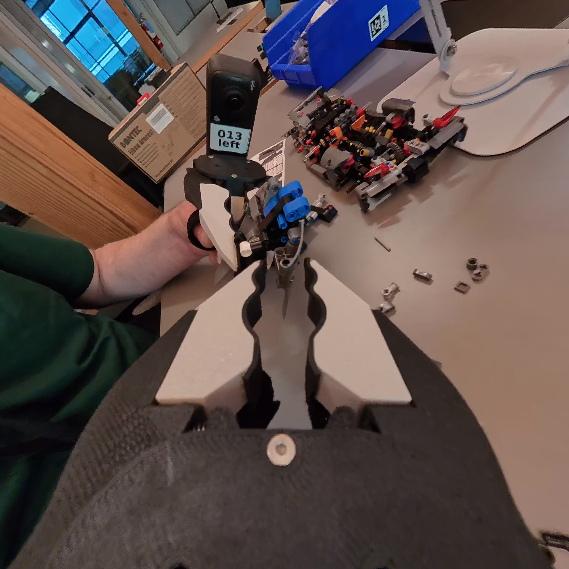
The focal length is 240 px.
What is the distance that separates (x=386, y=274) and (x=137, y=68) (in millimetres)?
6425

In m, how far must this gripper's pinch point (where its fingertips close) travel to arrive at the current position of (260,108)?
0.652

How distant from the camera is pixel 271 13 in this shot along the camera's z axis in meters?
1.156

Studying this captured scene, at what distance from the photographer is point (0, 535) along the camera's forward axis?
18.4 cm

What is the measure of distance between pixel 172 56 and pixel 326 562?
22.994 ft

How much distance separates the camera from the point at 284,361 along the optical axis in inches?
9.63

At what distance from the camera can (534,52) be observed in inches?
10.49

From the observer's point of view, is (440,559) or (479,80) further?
(479,80)

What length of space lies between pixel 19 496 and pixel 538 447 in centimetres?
38.7

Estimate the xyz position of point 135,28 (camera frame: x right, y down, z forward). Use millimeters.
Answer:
(-2174, -3740, 3485)

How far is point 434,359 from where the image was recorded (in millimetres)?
183

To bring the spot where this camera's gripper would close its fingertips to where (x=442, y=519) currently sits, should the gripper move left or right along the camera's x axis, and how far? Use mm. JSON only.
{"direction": "right", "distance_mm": 27}

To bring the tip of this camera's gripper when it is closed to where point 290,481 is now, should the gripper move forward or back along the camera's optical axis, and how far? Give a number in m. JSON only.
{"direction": "back", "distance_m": 0.108}

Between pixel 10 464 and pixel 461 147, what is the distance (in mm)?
530

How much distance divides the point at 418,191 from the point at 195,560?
31.3 centimetres

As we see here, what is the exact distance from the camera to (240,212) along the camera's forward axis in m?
0.251

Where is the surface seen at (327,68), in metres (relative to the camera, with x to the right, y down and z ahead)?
(0.080, -0.406, 0.447)

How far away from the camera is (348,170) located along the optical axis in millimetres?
307

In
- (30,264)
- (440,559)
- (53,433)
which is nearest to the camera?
(440,559)

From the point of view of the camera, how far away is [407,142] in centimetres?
27.9

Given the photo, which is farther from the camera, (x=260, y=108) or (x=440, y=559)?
(x=260, y=108)

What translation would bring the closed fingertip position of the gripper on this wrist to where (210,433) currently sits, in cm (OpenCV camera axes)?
(-1.7, 4.7, -10.1)

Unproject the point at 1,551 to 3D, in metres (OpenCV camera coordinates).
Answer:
(-0.216, 0.203, 0.182)

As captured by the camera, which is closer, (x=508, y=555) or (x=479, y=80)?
(x=508, y=555)

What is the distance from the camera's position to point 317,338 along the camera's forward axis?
0.081 m

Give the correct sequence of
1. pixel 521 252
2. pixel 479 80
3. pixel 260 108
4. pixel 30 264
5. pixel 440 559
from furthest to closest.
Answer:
pixel 260 108, pixel 30 264, pixel 479 80, pixel 521 252, pixel 440 559

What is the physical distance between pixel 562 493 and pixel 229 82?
34.9cm
